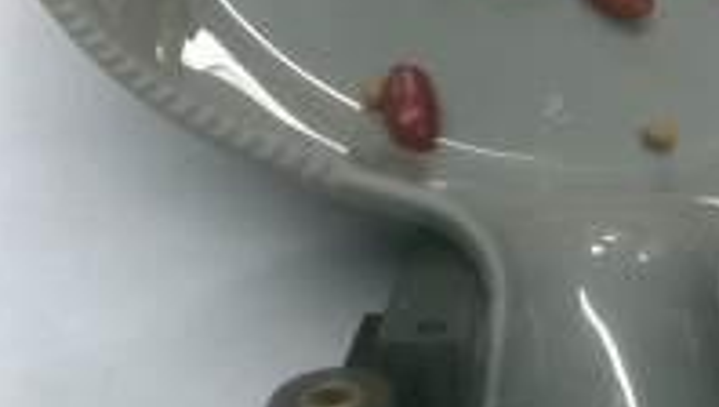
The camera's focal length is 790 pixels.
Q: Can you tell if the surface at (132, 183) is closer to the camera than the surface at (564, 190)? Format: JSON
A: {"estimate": false}
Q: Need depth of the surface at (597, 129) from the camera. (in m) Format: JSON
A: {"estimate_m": 0.108}
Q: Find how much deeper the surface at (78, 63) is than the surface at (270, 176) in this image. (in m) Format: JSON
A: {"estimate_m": 0.023}
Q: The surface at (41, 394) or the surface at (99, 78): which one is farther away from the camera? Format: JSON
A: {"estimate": "surface at (99, 78)"}
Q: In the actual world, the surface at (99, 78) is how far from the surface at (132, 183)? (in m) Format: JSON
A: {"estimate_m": 0.020}
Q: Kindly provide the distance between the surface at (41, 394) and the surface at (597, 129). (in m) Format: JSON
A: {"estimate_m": 0.084}
